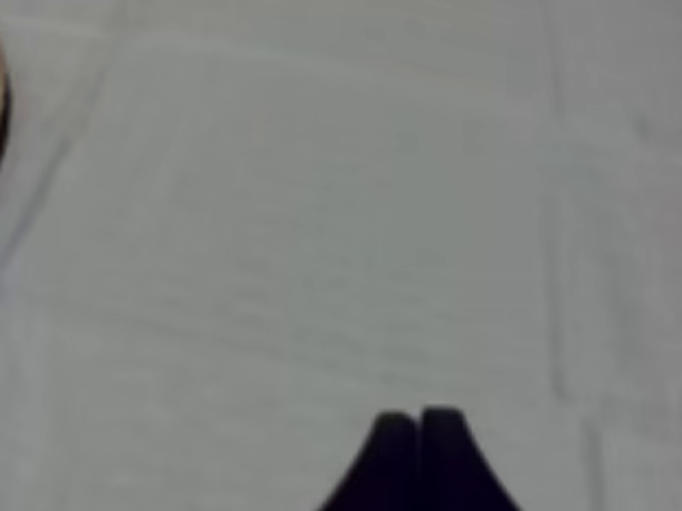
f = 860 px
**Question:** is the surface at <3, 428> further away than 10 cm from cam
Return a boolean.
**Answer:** true

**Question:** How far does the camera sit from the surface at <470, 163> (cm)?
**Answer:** 39.3

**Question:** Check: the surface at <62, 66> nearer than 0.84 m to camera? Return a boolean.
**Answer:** true

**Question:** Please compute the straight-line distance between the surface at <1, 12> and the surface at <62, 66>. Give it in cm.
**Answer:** 6.3

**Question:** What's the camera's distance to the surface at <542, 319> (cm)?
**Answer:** 33.9

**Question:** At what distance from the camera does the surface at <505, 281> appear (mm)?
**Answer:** 349

